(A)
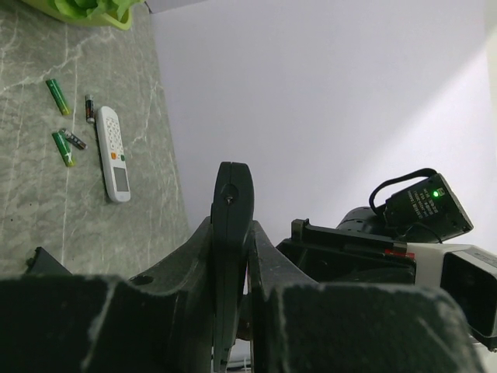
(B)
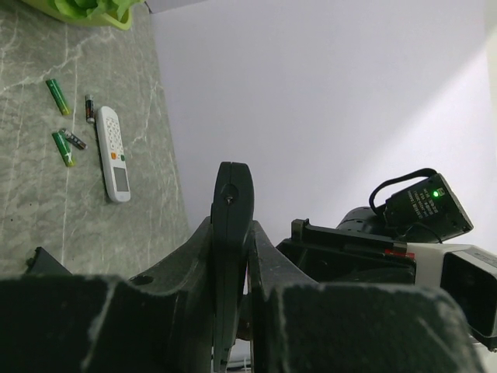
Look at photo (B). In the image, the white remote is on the left.
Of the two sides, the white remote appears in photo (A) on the left.
